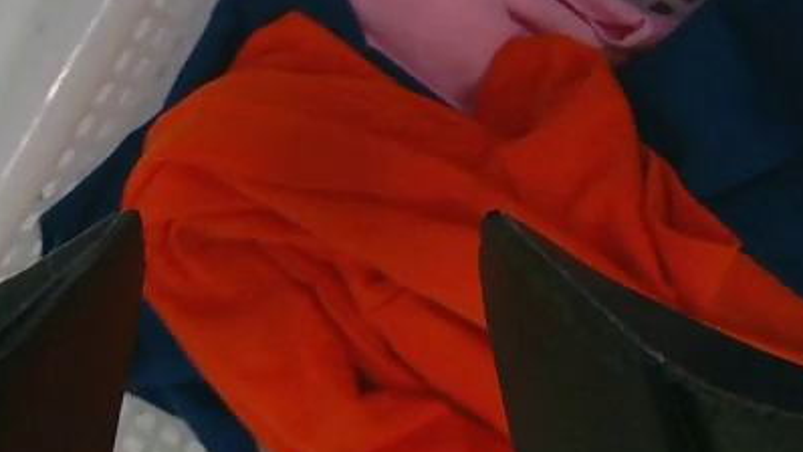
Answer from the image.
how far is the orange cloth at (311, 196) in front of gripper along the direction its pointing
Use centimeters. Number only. 4.1
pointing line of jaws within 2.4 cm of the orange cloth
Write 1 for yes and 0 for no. 0
